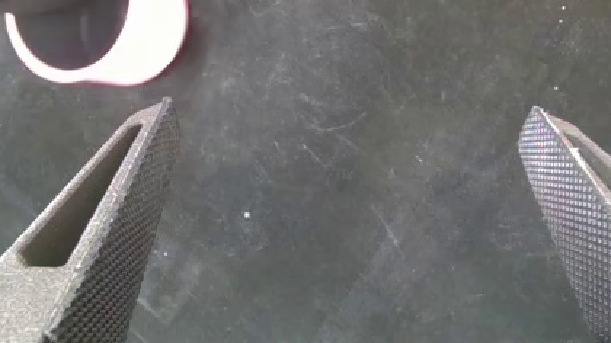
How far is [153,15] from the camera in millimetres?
251

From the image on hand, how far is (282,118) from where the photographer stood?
0.905 ft

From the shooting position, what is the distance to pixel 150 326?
31.2 centimetres

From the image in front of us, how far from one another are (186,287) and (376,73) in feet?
0.575

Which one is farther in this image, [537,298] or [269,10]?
[269,10]

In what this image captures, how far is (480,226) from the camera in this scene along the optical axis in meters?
0.249

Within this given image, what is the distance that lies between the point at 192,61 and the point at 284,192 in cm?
9.9

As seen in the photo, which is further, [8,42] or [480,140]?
[8,42]

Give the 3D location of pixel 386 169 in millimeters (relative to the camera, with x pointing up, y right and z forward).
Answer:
(2, 45, 260)

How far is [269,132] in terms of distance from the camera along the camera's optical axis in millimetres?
279

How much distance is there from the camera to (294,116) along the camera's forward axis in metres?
0.274

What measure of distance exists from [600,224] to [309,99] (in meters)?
0.195

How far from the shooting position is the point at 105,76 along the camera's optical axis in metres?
0.258

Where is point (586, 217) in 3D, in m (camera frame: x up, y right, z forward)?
(-0.009, 0.057, 0.095)

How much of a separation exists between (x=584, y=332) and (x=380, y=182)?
12.7 centimetres

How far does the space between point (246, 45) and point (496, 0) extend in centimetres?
14.1

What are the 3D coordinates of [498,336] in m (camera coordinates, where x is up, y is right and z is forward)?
(-0.086, 0.101, 0.251)

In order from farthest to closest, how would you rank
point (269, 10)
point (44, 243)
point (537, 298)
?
point (269, 10) → point (537, 298) → point (44, 243)

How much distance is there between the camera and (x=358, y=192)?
10.47 inches

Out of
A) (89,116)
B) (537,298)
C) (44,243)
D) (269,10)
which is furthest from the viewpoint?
(89,116)

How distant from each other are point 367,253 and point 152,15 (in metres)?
0.175

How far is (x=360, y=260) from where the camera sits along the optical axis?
0.881 ft
